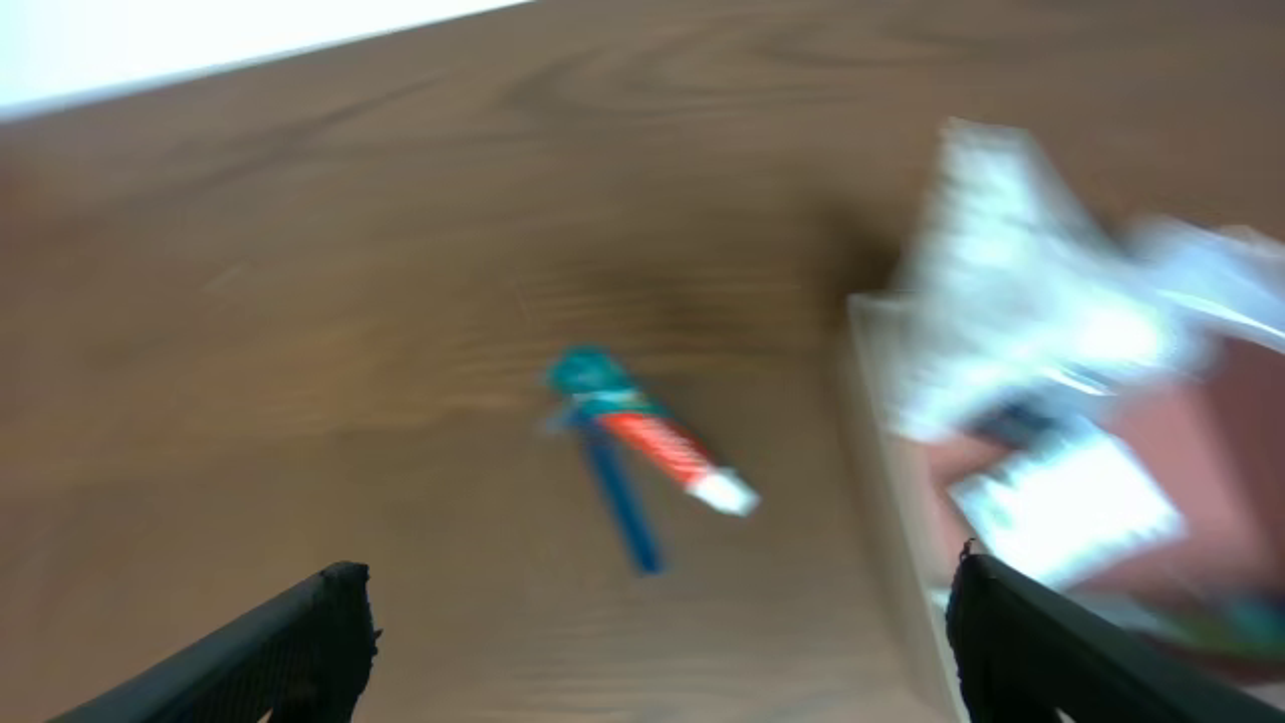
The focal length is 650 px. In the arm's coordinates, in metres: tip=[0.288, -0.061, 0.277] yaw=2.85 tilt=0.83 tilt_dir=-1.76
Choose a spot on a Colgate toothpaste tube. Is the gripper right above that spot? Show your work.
Colgate toothpaste tube: at (587, 374)
Where the gripper would land: (701, 610)
Error right in the picture ≈ -0.071 m
Error up in the picture ≈ 0.142 m
Picture right, in the arm's axes = (cos(yaw), sin(yaw)) = (cos(2.85), sin(2.85)) = (-0.958, 0.287)
Picture up, in the arm's axes = (-sin(yaw), cos(yaw)) = (-0.287, -0.958)
Move = error right · picture right + error up · picture up = -0.071 · (-0.958, 0.287) + 0.142 · (-0.287, -0.958) = (0.027, -0.156) m
Target = tip + move = (0.288, -0.061) + (0.027, -0.156) = (0.315, -0.217) m
Distance to move = √(0.027² + (-0.156)²) = 0.158 m
Lined up (within 0.02 m)? 0.158 ≥ 0.02, so no
